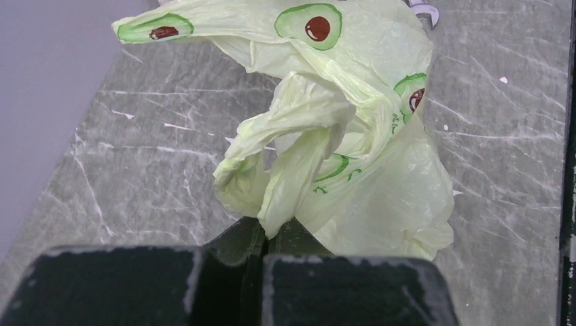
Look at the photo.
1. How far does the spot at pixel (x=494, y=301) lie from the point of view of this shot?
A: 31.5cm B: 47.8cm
A: 31.5cm
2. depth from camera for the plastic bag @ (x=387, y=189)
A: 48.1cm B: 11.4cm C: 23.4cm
C: 23.4cm
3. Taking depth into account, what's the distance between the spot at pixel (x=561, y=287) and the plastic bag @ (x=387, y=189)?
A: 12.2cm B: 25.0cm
B: 25.0cm
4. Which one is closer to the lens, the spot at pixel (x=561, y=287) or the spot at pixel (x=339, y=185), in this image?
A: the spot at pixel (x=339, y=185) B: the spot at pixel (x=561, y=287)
A: the spot at pixel (x=339, y=185)
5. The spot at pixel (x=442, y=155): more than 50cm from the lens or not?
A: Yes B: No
B: No
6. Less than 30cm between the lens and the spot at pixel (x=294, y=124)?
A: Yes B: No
A: Yes
